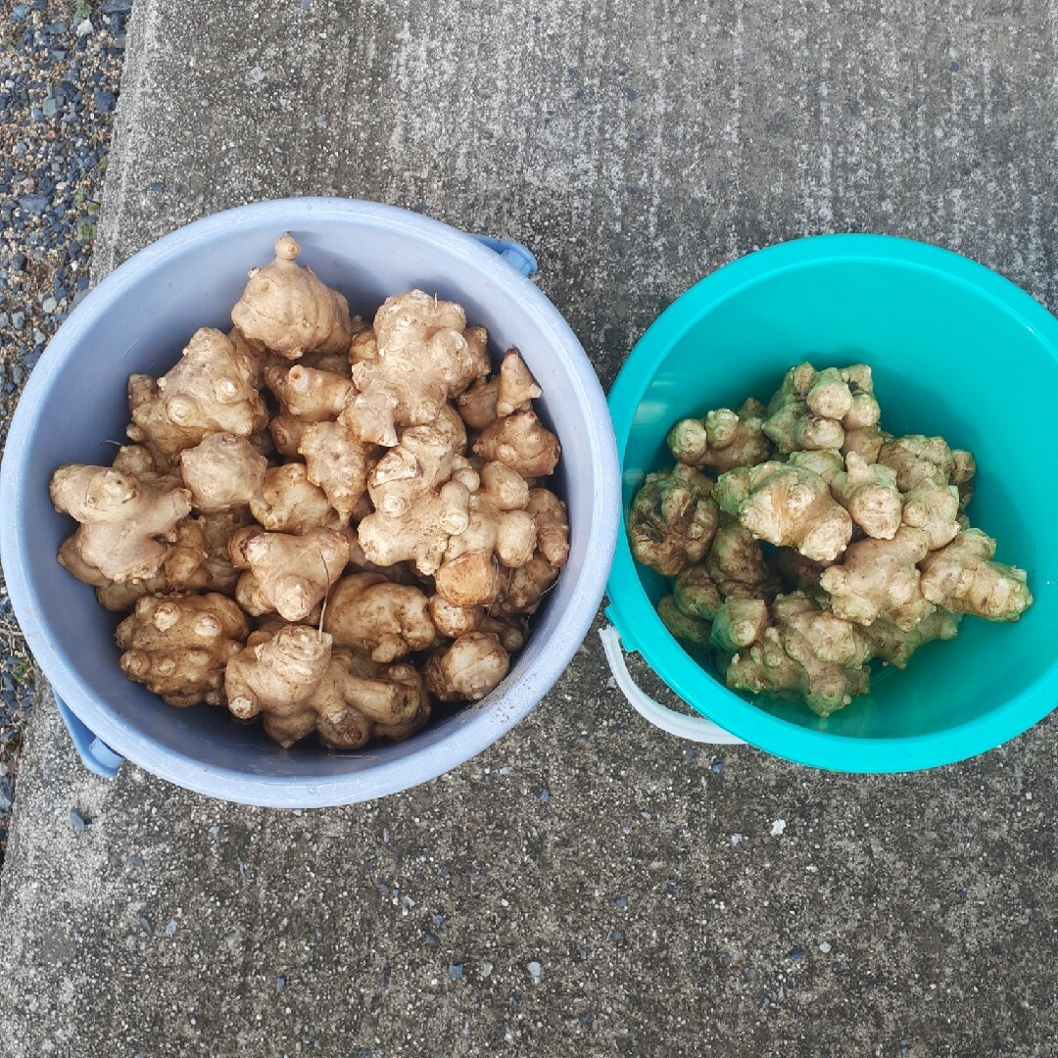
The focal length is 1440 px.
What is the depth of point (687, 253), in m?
0.885
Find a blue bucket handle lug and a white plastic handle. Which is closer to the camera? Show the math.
Blue bucket handle lug: at (89, 745), depth: about 67.9 cm
White plastic handle: at (656, 706), depth: about 78.4 cm
Depths: 67.9 < 78.4
Closer to the camera: blue bucket handle lug
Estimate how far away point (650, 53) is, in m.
0.903
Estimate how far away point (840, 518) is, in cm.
70.1
